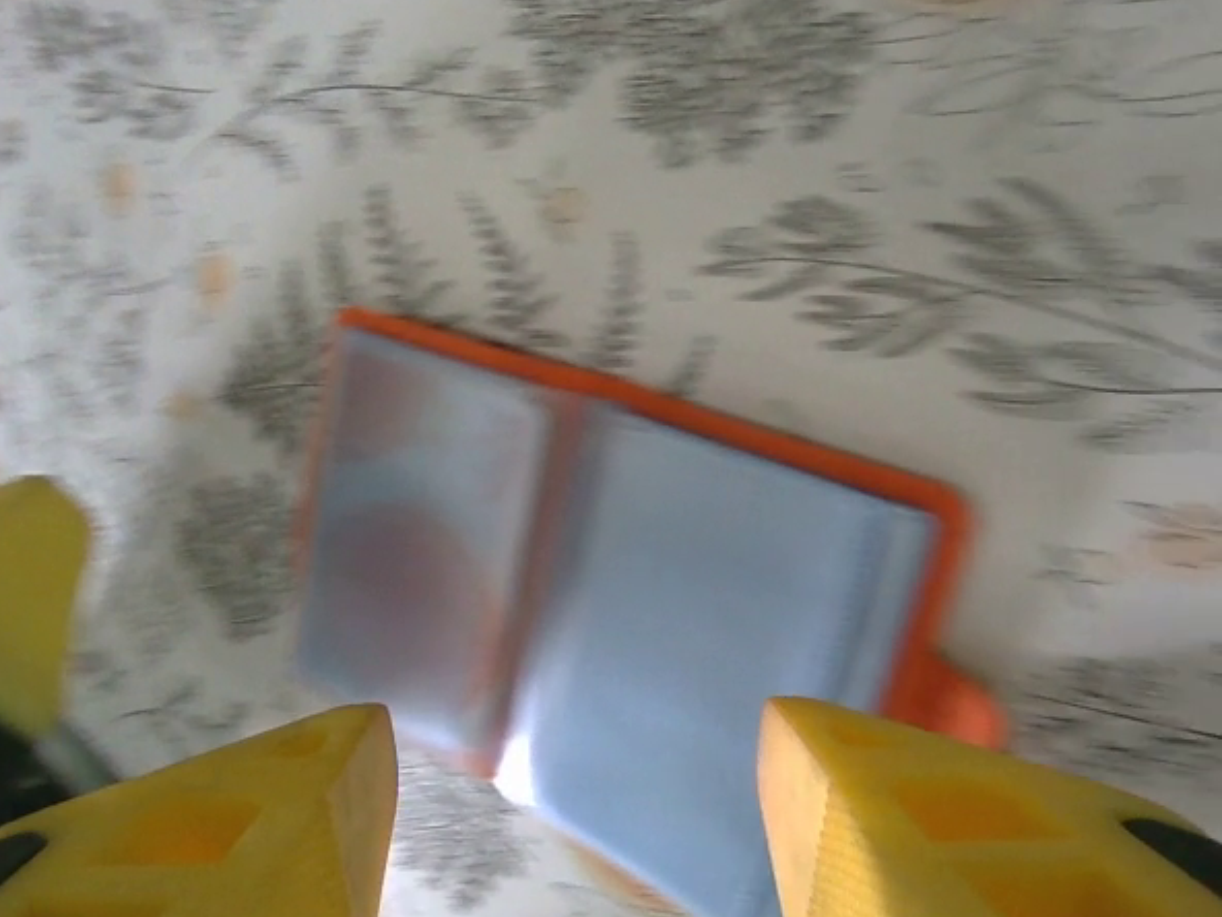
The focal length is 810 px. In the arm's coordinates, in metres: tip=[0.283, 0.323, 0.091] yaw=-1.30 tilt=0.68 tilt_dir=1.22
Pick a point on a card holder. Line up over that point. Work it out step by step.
Card holder: pixel (603, 560)
Where the gripper would land: (773, 602)
Offset right in the image ~ -0.036 m
Offset up in the image ~ 0.004 m
Image right, in the arm's axes = (cos(yaw), sin(yaw)) = (cos(-1.30), sin(-1.30)) = (0.267, -0.964)
Image up, in the arm's axes = (-sin(yaw), cos(yaw)) = (0.964, 0.267)
Move = offset right * image right + offset up * image up = -0.036 * (0.267, -0.964) + 0.004 * (0.964, 0.267) = (-0.006, 0.036) m
Goal = tip + move = (0.283, 0.323) + (-0.006, 0.036) = (0.277, 0.359) m
Distance to move = sqrt((-0.006)**2 + 0.036**2) = 0.036 m
Lined up to begin with (within 0.02 m)? 0.036 >= 0.02, so no
